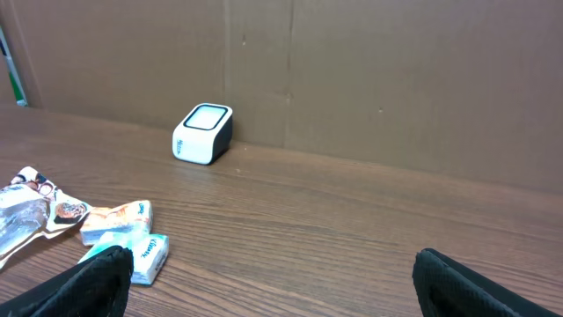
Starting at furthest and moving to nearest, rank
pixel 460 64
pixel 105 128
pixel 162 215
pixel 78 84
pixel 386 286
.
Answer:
pixel 78 84 > pixel 105 128 > pixel 460 64 > pixel 162 215 > pixel 386 286

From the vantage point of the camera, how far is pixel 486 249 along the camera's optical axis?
1.240ft

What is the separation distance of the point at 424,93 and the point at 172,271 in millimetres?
506

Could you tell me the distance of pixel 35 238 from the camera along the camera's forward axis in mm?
351

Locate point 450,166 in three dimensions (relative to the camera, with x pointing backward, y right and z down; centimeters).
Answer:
(-56.4, 34.2, 1.9)

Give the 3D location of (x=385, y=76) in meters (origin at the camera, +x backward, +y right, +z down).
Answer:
(-0.536, 0.201, -0.153)

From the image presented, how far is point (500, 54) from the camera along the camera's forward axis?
1.547ft

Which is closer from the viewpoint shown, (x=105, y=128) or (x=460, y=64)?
(x=460, y=64)

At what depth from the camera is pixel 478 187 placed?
1.743 ft

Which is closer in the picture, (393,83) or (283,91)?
(393,83)

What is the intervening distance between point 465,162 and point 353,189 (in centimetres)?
24.4

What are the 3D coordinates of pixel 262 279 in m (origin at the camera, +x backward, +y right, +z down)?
(-0.315, -0.018, 0.135)

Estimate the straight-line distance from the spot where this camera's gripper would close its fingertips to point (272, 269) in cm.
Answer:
25.4

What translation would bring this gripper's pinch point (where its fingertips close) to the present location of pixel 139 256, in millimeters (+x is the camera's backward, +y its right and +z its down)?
(-203, -146, 70)

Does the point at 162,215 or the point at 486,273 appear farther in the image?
the point at 162,215

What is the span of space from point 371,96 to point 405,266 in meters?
0.331

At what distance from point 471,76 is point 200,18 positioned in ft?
1.756

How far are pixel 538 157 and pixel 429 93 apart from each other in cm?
22.4

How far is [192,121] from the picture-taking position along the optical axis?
57.4 centimetres

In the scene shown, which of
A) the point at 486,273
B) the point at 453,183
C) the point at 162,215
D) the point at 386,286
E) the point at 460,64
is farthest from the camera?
the point at 453,183

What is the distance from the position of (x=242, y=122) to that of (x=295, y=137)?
0.420ft

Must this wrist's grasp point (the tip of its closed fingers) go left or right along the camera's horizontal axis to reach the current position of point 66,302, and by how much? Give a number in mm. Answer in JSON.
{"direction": "left", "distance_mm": 50}

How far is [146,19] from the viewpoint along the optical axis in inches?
25.21

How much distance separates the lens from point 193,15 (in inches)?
23.57

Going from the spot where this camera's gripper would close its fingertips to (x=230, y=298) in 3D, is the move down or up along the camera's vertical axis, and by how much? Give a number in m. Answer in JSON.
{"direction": "down", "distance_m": 0.110}

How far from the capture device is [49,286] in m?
0.066

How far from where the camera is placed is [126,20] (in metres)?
0.660
